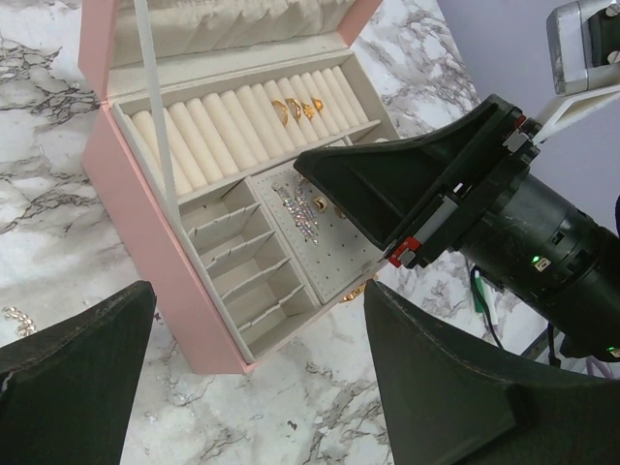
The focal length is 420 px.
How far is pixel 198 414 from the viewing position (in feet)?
0.932

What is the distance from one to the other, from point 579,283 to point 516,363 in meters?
0.164

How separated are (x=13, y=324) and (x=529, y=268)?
0.290 meters

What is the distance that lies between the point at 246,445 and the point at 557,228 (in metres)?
0.244

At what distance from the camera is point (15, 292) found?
0.781 ft

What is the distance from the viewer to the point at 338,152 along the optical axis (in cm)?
25.9

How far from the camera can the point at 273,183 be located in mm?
283

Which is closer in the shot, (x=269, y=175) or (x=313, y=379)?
(x=269, y=175)

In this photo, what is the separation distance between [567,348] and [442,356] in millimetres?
208

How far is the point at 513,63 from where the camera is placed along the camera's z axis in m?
0.663

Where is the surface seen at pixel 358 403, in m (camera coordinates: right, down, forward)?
(0.043, 0.151, 0.372)

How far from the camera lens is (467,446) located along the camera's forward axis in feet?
0.238

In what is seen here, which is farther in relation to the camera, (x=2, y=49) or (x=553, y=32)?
(x=2, y=49)

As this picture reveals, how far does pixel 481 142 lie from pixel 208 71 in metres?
0.173

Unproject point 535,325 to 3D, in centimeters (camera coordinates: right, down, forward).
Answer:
(30.4, 12.6, 58.9)

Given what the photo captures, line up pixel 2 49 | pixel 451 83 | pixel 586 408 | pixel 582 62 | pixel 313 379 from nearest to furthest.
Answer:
pixel 586 408
pixel 582 62
pixel 2 49
pixel 313 379
pixel 451 83

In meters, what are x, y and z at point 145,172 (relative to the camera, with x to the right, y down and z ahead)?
(-0.090, -0.033, 0.224)

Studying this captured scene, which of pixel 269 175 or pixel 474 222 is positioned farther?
pixel 269 175

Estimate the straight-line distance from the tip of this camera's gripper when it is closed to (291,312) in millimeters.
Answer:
129

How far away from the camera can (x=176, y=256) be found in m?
0.231

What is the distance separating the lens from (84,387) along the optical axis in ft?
0.296

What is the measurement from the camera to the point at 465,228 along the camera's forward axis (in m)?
0.218

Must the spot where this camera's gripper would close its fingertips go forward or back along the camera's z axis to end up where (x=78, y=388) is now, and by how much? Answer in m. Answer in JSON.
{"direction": "back", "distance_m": 0.060}

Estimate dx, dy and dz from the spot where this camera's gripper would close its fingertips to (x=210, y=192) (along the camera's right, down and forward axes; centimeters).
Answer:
(-4.2, -4.5, 10.4)

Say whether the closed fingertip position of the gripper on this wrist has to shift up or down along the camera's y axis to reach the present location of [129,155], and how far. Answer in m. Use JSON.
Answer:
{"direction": "up", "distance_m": 0.063}

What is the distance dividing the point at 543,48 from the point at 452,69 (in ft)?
0.409

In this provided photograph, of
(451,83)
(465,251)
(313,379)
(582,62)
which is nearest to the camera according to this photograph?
(582,62)
